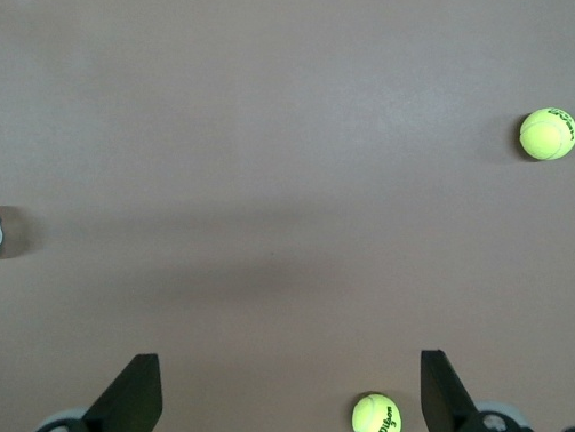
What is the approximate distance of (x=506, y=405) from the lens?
2.073ft

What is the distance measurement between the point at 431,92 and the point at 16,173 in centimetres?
59.1

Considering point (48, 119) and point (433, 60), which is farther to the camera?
point (48, 119)

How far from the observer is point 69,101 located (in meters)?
0.627

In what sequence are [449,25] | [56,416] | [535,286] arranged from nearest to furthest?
[449,25] < [535,286] < [56,416]

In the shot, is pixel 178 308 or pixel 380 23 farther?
pixel 178 308

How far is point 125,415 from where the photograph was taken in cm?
12.8

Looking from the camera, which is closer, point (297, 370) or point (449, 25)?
point (449, 25)

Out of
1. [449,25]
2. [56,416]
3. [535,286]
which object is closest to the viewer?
[449,25]

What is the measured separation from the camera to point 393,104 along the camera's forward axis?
0.585 m

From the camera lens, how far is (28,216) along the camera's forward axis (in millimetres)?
658

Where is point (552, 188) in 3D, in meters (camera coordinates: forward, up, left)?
(0.580, 0.038, -0.365)

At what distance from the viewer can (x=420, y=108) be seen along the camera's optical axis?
0.582 meters

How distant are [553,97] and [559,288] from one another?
266 mm

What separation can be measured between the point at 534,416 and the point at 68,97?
0.808 m

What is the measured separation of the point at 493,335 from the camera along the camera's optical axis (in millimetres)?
619

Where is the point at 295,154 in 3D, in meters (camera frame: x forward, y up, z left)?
(0.608, 0.085, -0.012)

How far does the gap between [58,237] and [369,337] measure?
18.47 inches

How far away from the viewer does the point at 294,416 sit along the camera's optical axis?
2.183 feet

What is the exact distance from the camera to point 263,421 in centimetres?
67.1

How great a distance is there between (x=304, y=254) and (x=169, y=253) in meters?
0.192

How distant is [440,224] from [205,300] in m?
0.351

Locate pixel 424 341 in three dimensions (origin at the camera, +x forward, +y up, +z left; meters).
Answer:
(0.629, -0.180, -0.198)
